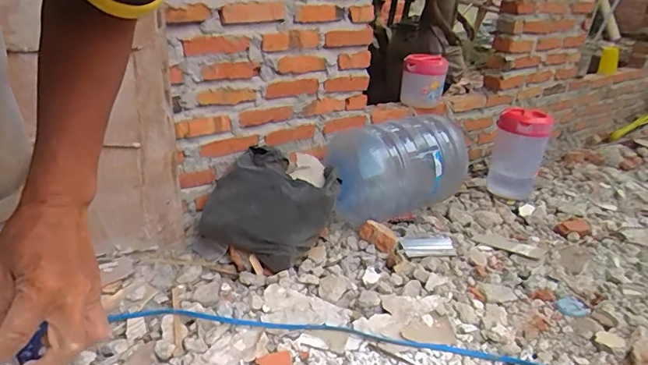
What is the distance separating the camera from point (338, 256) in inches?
43.48

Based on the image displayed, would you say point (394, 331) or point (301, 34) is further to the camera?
point (301, 34)

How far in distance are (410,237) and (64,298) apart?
0.972 meters

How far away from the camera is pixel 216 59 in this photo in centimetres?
106.3

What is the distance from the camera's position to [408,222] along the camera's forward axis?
130.6 centimetres

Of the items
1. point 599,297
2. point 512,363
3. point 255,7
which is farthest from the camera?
point 255,7

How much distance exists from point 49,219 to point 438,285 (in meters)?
0.817

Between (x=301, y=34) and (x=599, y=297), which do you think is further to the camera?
(x=301, y=34)

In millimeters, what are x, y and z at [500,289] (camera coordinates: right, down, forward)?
(385, 234, 985)

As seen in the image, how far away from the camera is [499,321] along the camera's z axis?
89.3 centimetres

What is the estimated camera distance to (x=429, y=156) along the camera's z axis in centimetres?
126.2

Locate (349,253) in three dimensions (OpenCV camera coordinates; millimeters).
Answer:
(64, 179, 1144)

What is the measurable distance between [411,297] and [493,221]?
475 mm

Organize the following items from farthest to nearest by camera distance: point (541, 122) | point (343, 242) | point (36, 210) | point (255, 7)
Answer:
point (541, 122) → point (343, 242) → point (255, 7) → point (36, 210)

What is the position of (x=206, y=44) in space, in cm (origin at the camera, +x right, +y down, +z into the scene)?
(-27.3, -31.8, 104.3)

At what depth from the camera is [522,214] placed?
1361 mm

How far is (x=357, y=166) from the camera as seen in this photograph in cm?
130.3

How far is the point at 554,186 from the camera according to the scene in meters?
1.600

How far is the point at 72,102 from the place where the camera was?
0.365 m

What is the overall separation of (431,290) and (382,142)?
40.3cm

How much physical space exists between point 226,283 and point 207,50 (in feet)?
1.768

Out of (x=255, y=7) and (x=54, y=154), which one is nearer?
(x=54, y=154)

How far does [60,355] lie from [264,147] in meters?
0.907
